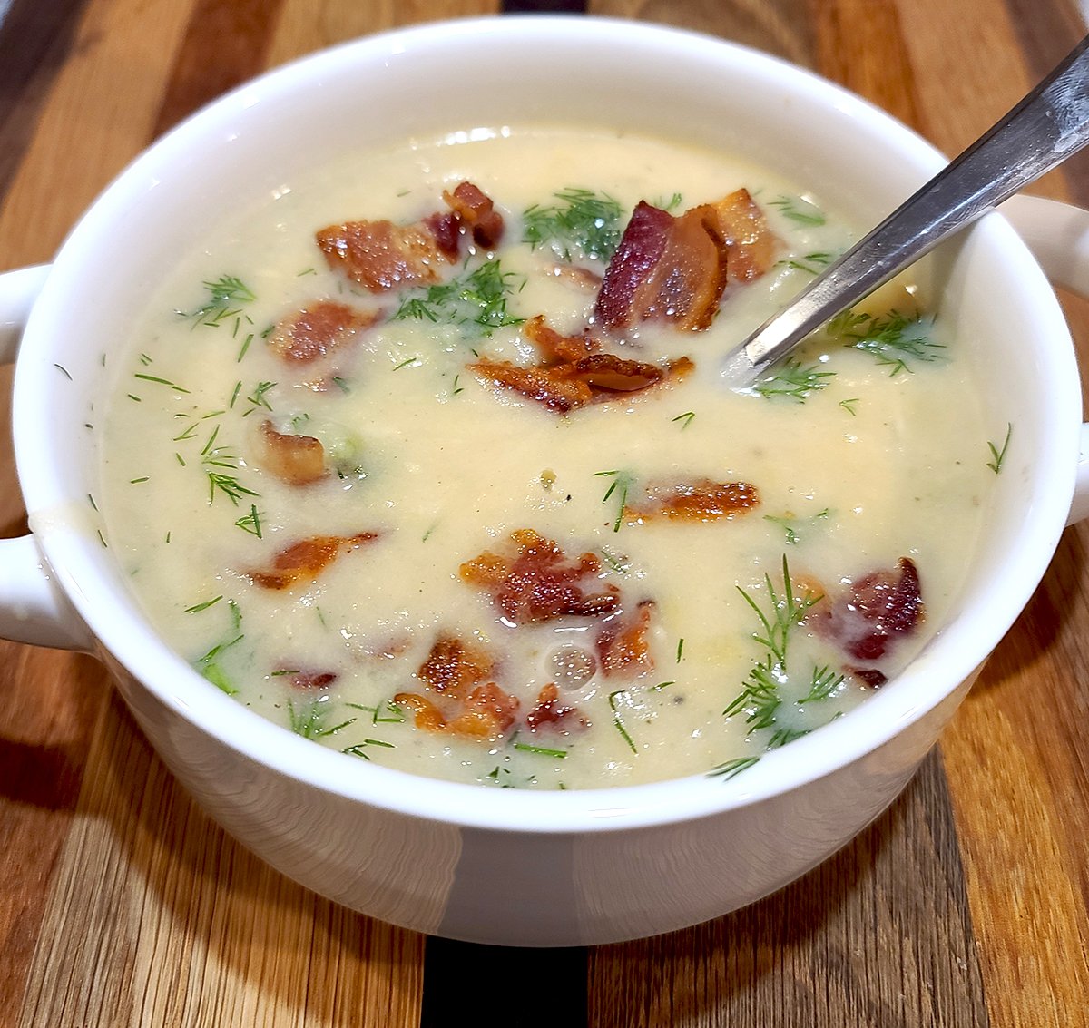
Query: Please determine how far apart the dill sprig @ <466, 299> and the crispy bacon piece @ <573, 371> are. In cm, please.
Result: 2.2
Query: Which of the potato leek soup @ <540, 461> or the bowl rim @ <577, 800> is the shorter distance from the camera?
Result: bowl rim
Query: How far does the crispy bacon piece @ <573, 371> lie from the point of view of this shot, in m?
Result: 0.226
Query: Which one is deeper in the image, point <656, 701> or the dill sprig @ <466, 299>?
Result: dill sprig @ <466, 299>
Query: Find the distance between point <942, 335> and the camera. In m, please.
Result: 0.231
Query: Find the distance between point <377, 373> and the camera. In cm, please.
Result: 22.9
